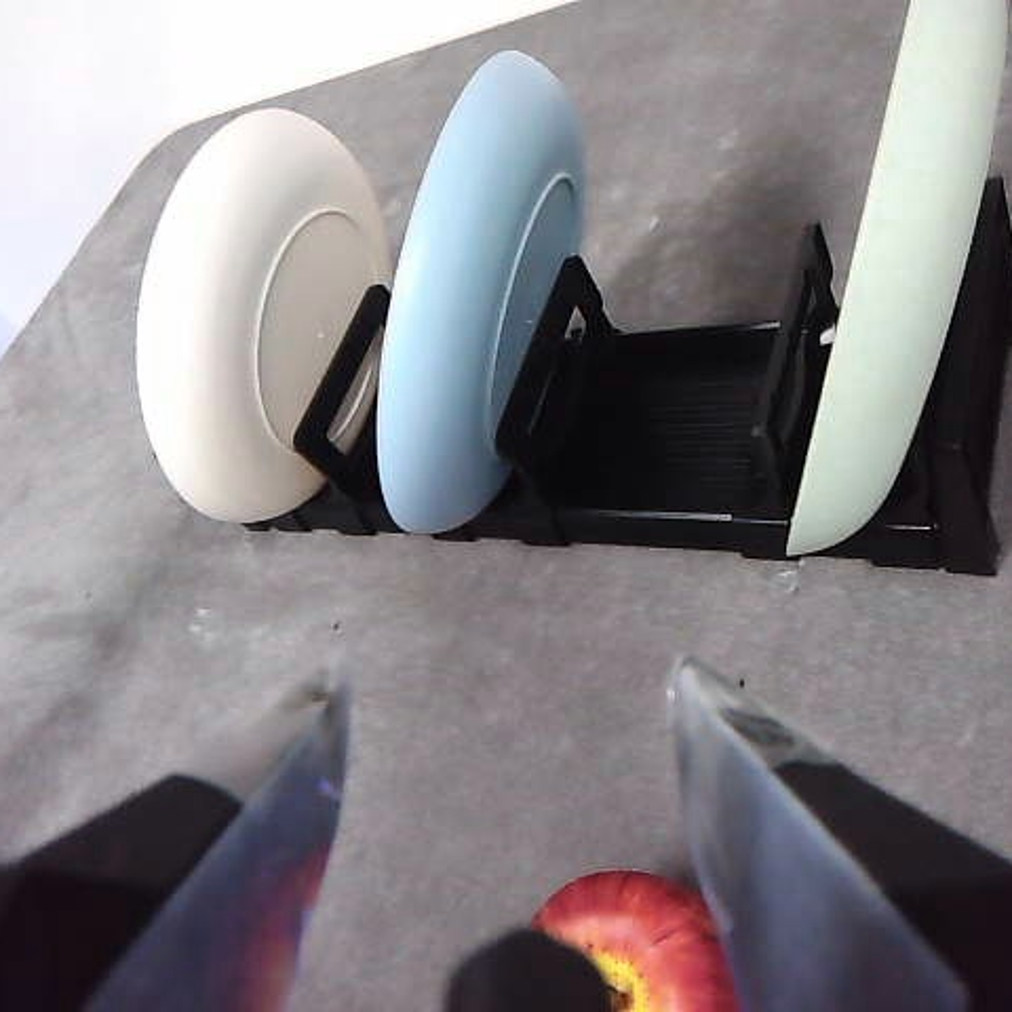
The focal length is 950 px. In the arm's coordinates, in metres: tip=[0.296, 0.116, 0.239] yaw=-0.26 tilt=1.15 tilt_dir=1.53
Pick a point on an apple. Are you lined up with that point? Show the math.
Apple: at (623, 937)
Going straight down, the gripper lands: below the image
Gap right in the image ≈ -0.043 m
Gap up in the image ≈ 0.020 m
Image right, in the arm's axes = (cos(yaw), sin(yaw)) = (cos(-0.26), sin(-0.26)) = (0.966, -0.257)
Image up, in the arm's axes = (-sin(yaw), cos(yaw)) = (0.257, 0.966)
Move = gap right × image right + gap up × image up = -0.043 × (0.966, -0.257) + 0.020 × (0.257, 0.966) = (-0.036, 0.030) m
New position = tip + move = (0.296, 0.116) + (-0.036, 0.030) = (0.260, 0.146) m
Distance to move = √((-0.036)² + 0.030²) = 0.047 m
Lined up (within 0.02 m)? 0.047 ≥ 0.02, so no
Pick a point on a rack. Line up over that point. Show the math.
Rack: at (667, 454)
Going straight down, the gripper lands: below the image
Gap right in the image ≈ -0.019 m
Gap up in the image ≈ 0.238 m
Image right, in the arm's axes = (cos(yaw), sin(yaw)) = (cos(-0.26), sin(-0.26)) = (0.966, -0.257)
Image up, in the arm's axes = (-sin(yaw), cos(yaw)) = (0.257, 0.966)
Move = gap right × image right + gap up × image up = -0.019 × (0.966, -0.257) + 0.238 × (0.257, 0.966) = (0.043, 0.235) m
New position = tip + move = (0.296, 0.116) + (0.043, 0.235) = (0.339, 0.351) m
Distance to move = √(0.043² + 0.235²) = 0.239 m
Lined up before the move (within 0.02 m)? 0.239 ≥ 0.02, so no
